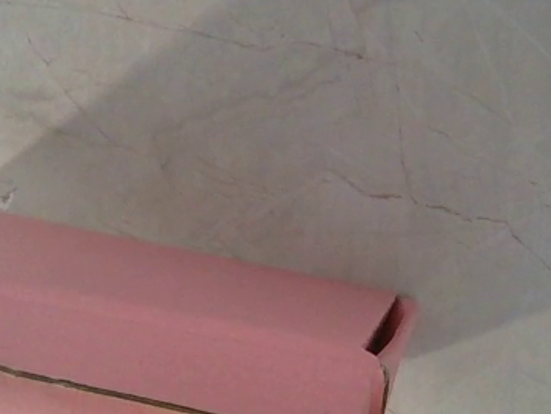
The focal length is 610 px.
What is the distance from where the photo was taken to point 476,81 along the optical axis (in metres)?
0.219

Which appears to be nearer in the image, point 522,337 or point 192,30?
point 522,337

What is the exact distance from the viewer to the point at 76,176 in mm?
261

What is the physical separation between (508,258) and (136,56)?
167mm

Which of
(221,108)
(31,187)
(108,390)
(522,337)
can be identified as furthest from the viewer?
(31,187)

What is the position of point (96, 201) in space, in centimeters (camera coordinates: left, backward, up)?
(7.3, -25.9, 0.2)

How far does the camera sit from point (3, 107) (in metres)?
0.270

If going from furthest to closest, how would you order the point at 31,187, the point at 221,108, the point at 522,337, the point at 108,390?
the point at 31,187 → the point at 221,108 → the point at 522,337 → the point at 108,390

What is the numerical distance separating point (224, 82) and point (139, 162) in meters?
0.048

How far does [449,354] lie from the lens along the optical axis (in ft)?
0.729

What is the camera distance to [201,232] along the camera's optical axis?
247 mm

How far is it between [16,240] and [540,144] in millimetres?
179

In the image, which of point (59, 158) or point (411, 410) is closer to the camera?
point (411, 410)

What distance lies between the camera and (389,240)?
8.97 inches

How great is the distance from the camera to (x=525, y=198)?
8.45 inches

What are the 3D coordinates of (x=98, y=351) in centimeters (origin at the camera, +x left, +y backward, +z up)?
(2.8, -10.0, -2.3)

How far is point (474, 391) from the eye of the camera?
0.721ft

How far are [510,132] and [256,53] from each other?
0.332 ft

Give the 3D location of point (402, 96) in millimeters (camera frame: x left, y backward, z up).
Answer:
(-48, -226, 42)

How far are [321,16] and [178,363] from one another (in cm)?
17.2

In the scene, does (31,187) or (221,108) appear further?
(31,187)

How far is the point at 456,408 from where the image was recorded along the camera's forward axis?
8.73 inches

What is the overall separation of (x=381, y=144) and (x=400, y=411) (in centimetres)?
10.3
